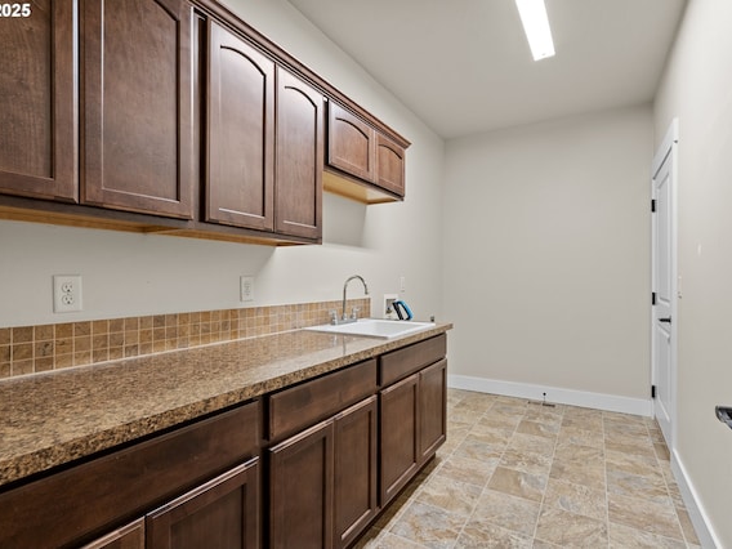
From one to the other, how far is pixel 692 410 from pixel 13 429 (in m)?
2.78

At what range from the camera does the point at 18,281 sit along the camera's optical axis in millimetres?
1290

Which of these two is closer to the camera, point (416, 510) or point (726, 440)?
point (726, 440)

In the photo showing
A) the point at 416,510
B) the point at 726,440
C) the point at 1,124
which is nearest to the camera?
the point at 1,124

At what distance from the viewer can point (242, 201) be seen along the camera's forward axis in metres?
1.63

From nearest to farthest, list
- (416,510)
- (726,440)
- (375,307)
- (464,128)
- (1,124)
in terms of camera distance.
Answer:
1. (1,124)
2. (726,440)
3. (416,510)
4. (375,307)
5. (464,128)

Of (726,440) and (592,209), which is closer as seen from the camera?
(726,440)

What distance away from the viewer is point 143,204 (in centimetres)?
129

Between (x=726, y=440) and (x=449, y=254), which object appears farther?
(x=449, y=254)

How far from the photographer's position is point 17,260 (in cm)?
129

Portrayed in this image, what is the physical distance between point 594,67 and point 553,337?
2325mm

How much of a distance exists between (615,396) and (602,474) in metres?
1.40

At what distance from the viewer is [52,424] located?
2.89 feet

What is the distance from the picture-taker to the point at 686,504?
2029 millimetres

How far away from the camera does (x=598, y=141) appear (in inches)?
141

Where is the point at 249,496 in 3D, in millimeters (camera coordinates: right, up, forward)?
(-341, -654, 1194)

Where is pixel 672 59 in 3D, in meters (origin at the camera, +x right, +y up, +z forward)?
(2.03, 1.42, 2.56)

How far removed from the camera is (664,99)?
285 cm

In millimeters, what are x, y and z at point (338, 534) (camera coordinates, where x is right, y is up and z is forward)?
(-107, -1023, 1582)

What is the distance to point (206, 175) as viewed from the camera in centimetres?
148

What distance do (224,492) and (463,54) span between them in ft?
9.49

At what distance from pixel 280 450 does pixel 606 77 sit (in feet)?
11.2

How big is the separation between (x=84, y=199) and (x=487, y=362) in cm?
380
